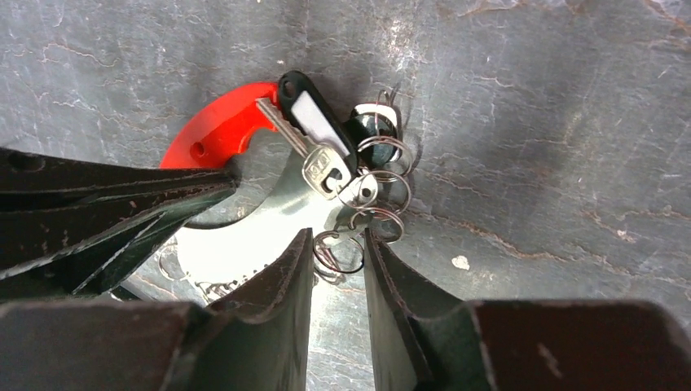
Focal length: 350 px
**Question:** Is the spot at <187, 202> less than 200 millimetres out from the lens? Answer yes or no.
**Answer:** yes

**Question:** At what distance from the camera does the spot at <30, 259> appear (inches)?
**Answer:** 4.1 inches

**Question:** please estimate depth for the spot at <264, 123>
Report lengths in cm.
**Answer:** 15.8 centimetres

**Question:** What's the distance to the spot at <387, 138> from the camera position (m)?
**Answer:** 0.135 metres

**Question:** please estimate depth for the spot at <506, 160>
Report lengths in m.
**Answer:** 0.123 metres

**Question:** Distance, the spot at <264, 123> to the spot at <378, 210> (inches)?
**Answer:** 2.5 inches

